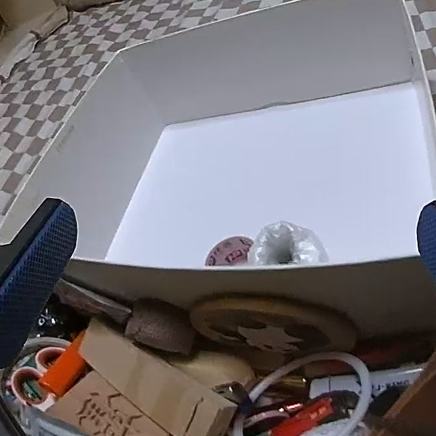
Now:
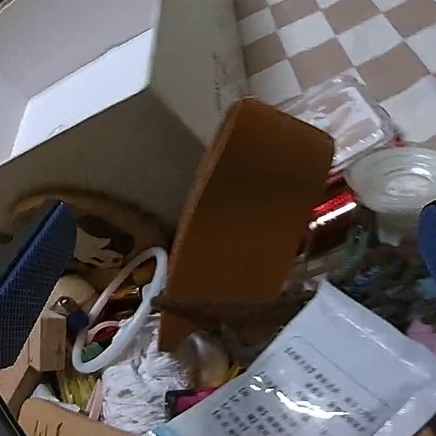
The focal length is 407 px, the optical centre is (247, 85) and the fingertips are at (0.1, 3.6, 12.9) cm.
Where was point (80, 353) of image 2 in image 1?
out of view
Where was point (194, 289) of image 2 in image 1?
[416, 415]
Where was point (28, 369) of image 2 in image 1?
out of view
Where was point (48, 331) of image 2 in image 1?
[220, 418]
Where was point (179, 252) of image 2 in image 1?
[423, 388]
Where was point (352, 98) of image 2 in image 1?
out of view
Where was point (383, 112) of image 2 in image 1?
out of view
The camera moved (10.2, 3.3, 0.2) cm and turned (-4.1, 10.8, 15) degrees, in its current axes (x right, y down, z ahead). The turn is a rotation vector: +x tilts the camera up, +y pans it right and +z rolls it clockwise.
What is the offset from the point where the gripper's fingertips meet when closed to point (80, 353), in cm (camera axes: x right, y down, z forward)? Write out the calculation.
Match in image 1: out of view, so can't triangulate
Estimated depth ≈ 16.6 cm
Right of the camera ≈ -8.8 cm
Down from the camera ≈ 14.1 cm
From the fingertips = (right, down, depth) - fingertips = (-8.8, 14.1, 16.6) - (0.1, 3.6, 12.9) = (-8.9, 10.5, 3.7) cm
Between the fingers? no
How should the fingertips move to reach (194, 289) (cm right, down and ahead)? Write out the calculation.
Match in image 1: (416, 415)
Lens distortion: too large to triangulate
Estimated depth ≈ 14.1 cm
Right of the camera ≈ -2.0 cm
Down from the camera ≈ 7.8 cm
From the fingertips = (right, down, depth) - fingertips = (-2.0, 7.8, 14.1) - (0.1, 3.6, 12.9) = (-2.1, 4.2, 1.2) cm
Between the fingers? no
